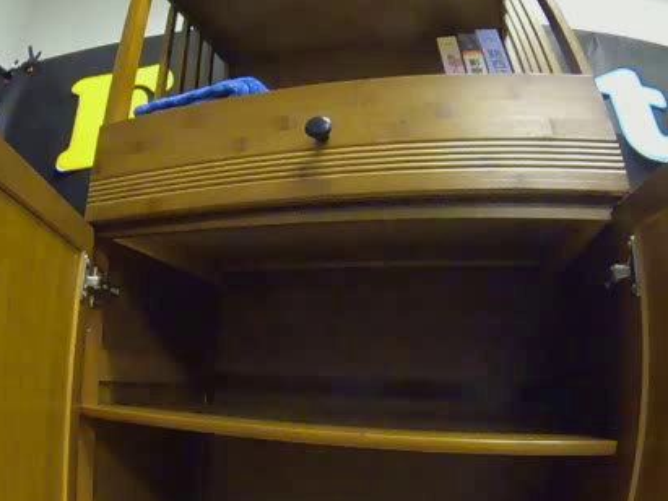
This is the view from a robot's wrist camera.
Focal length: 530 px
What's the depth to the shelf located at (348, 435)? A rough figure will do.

Its depth is about 43 centimetres.

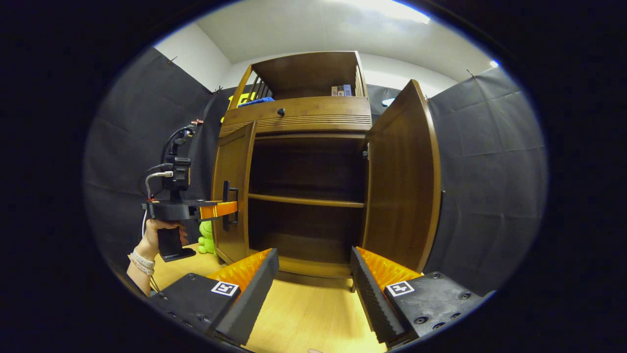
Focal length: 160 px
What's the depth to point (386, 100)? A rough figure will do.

Its depth is about 101 centimetres.

